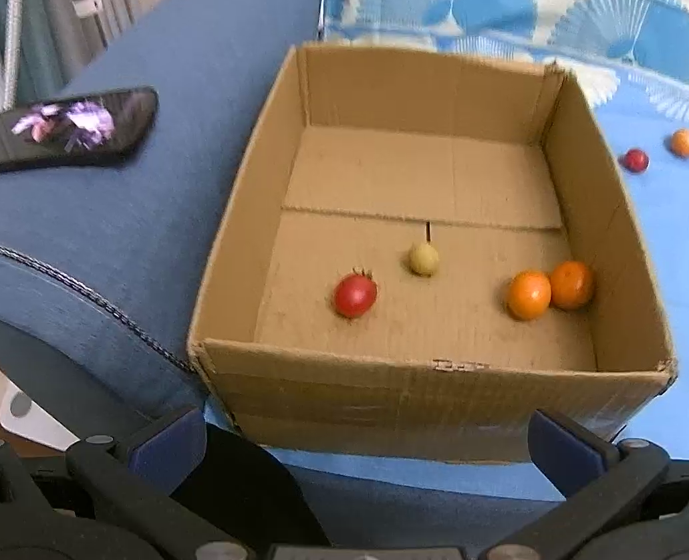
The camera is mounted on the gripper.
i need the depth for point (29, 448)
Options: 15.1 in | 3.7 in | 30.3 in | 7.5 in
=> 30.3 in
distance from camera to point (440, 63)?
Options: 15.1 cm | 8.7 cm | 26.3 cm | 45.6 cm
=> 45.6 cm
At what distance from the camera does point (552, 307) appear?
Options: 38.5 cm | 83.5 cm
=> 38.5 cm
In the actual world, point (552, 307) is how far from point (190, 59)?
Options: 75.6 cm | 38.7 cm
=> 38.7 cm
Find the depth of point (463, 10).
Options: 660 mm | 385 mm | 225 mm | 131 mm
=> 660 mm
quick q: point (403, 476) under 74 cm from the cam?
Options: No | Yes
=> Yes
